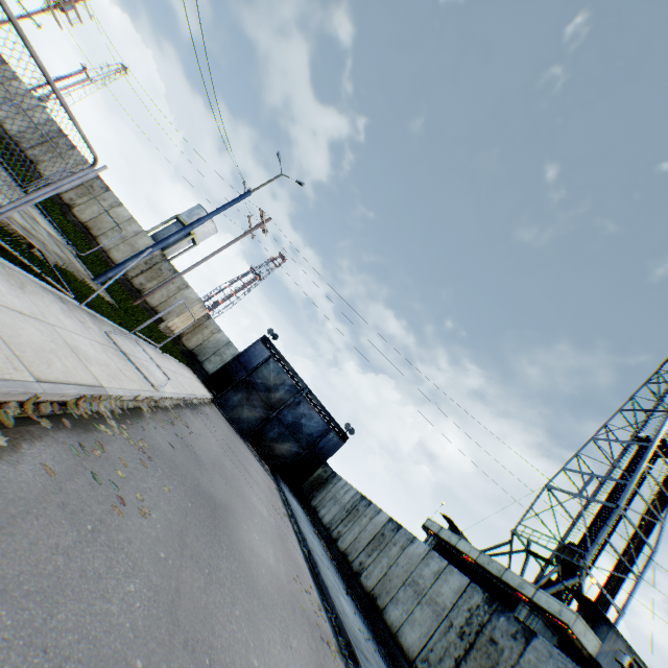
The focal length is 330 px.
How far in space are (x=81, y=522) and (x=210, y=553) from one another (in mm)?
2563

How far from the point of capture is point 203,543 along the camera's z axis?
16.6 feet

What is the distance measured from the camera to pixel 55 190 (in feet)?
16.9

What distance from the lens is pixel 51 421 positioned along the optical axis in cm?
383

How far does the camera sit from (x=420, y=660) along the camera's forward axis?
967cm

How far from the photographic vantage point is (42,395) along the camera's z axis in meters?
3.76

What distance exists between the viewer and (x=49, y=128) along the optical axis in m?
23.0

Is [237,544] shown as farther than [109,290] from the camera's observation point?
No

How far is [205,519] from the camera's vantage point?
588 cm

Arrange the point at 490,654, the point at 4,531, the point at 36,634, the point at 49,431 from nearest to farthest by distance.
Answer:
1. the point at 36,634
2. the point at 4,531
3. the point at 49,431
4. the point at 490,654

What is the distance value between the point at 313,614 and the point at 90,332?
26.3 ft

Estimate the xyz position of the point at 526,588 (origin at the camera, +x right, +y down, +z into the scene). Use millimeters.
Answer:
(10450, 13792, 18125)

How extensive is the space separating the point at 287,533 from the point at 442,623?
5563mm

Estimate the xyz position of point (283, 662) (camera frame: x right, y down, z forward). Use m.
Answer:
(-0.69, 4.50, 4.58)

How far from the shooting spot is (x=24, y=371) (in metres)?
3.64

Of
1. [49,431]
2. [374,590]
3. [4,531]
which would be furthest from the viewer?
[374,590]

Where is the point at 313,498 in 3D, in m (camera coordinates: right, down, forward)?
(-1.52, 12.28, 24.95)

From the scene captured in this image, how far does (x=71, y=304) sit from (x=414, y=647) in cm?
1341

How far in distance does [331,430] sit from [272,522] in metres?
16.4

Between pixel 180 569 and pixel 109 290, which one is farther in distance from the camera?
pixel 109 290

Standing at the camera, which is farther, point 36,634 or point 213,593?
point 213,593

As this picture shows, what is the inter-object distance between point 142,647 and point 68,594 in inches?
30.1

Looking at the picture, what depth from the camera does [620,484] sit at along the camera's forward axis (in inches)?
998
